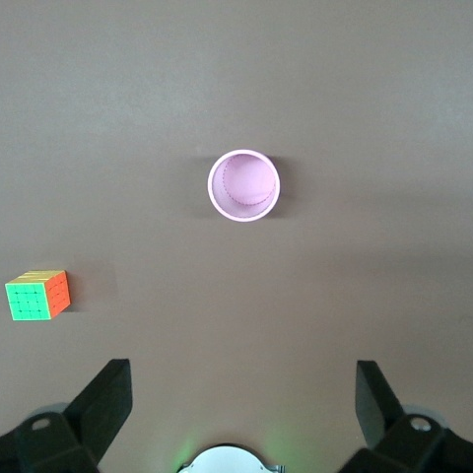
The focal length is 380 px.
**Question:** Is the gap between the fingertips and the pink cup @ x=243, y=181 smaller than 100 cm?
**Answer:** yes

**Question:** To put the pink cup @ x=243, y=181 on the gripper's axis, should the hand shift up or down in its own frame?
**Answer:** up

